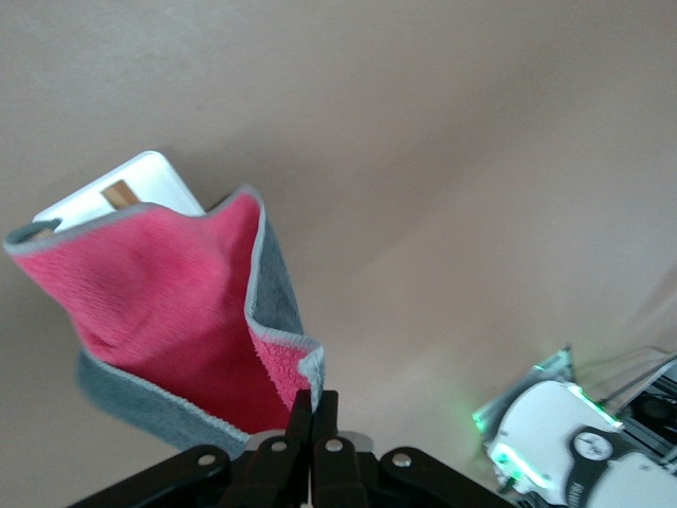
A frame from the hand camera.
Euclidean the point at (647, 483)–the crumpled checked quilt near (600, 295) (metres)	not found
